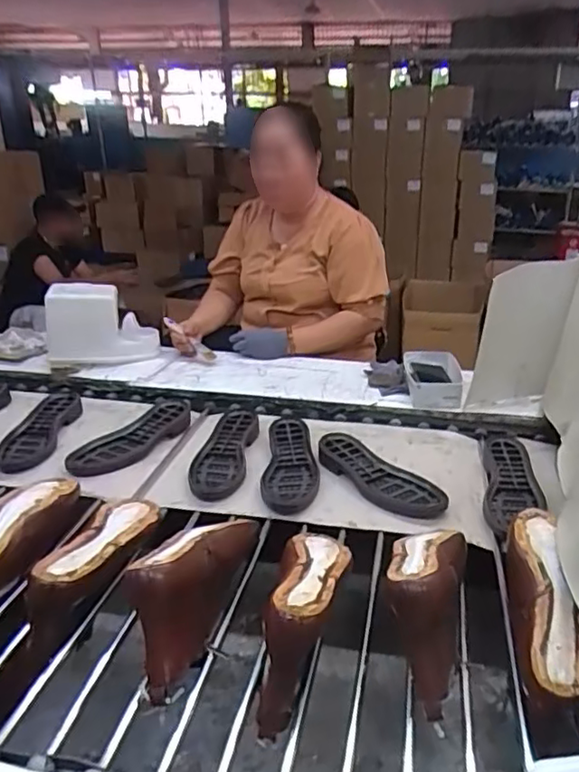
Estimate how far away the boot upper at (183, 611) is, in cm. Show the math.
Edge pixels: (243, 518), (155, 705)
Physical size ~ 25.7 cm
Size in pixels = sqrt((243 - 155)**2 + (705 - 518)**2) = 207 px
Focal length ~ 600 px
Distance = focal length * physical size / size in pixels = 600 * 25.7 / 207 = 74.5 cm
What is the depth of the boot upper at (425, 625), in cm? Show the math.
Edge pixels: (448, 529), (430, 722)
Physical size ~ 23.5 cm
Size in pixels = sqrt((448 - 430)**2 + (722 - 529)**2) = 194 px
Distance = focal length * physical size / size in pixels = 600 * 23.5 / 194 = 72.7 cm
